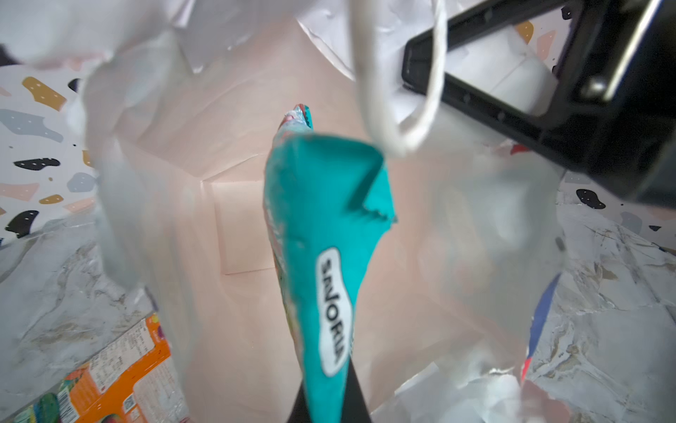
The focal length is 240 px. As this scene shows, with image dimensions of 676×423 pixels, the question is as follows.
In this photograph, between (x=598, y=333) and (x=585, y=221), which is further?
(x=585, y=221)

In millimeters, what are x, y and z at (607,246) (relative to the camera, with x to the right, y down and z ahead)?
(429, 34, 370)

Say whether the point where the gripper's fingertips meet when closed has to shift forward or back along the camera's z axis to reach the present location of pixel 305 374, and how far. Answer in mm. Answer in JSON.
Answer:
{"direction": "back", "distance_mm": 34}

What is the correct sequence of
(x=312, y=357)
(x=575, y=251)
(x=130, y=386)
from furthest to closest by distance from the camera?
(x=575, y=251), (x=130, y=386), (x=312, y=357)

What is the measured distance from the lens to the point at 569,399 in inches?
10.35

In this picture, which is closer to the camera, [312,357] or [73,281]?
[312,357]

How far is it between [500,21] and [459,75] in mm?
19

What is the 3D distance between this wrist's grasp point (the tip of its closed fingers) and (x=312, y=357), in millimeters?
41

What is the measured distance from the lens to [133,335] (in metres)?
0.273

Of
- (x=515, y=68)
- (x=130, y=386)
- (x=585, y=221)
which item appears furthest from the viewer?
(x=585, y=221)

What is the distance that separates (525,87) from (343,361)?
0.119 m

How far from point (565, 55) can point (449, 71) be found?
0.125ft

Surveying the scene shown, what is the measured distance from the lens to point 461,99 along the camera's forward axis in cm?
10.1

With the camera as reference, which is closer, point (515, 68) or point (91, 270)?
point (515, 68)

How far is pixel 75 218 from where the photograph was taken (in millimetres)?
398

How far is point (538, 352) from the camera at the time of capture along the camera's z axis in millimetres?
289

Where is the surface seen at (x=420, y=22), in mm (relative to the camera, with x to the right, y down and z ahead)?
(38, -82, 104)

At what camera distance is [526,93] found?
0.318ft

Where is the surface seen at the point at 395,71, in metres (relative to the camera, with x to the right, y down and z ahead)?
(0.029, -0.066, 0.111)

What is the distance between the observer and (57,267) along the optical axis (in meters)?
0.348

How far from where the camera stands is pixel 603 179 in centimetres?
7.5

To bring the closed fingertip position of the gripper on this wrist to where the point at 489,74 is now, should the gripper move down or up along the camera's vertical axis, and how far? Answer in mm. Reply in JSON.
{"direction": "up", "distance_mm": 109}

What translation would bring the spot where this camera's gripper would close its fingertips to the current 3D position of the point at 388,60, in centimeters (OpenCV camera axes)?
(2.6, -12.1, 1.6)

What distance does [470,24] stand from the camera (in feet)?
0.304

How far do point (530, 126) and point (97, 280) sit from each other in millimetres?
492

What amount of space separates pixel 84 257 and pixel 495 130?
51.9 centimetres

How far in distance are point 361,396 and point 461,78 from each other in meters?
0.119
